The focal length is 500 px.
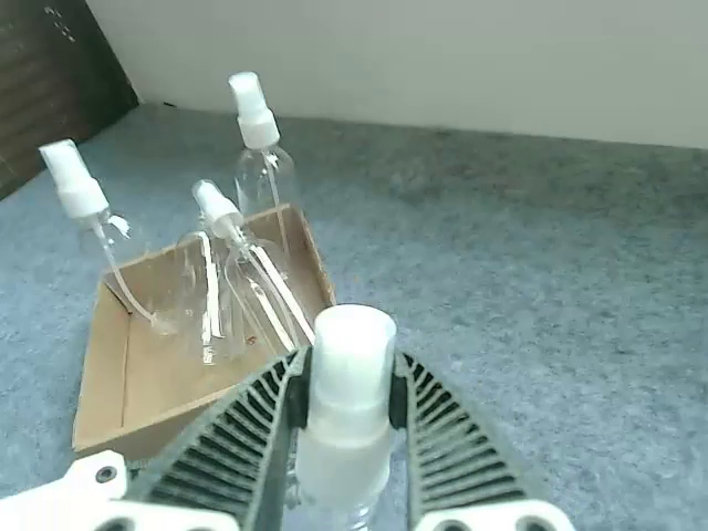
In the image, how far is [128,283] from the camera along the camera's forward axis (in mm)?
372

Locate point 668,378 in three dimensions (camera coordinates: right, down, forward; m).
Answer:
(0.158, 0.059, 0.262)

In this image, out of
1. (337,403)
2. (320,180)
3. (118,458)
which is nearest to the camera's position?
(337,403)

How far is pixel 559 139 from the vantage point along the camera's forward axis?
430mm

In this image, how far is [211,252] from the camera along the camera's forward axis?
33.8 cm

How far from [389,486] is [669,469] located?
13.2 centimetres

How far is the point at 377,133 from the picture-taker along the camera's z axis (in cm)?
50.4

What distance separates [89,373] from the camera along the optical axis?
11.97 inches

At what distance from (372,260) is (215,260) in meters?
0.113

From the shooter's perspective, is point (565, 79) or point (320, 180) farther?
point (320, 180)

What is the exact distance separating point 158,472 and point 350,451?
4.9 cm

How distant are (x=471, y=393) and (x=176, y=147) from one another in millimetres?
463

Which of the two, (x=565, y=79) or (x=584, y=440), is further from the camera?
(x=565, y=79)

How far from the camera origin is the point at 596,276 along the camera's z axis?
1.049 ft

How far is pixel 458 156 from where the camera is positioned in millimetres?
446

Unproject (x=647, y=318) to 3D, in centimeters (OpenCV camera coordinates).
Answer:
(16.3, 3.0, 29.1)

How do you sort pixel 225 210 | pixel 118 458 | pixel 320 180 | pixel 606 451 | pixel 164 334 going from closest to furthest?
pixel 118 458 → pixel 606 451 → pixel 225 210 → pixel 164 334 → pixel 320 180

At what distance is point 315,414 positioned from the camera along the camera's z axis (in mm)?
120

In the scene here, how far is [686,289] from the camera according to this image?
299 millimetres

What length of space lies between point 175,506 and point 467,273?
28.9cm

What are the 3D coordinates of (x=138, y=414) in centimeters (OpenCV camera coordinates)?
(-14.4, 9.4, 31.7)

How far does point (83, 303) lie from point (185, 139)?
257 millimetres

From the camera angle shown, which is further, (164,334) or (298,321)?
(164,334)
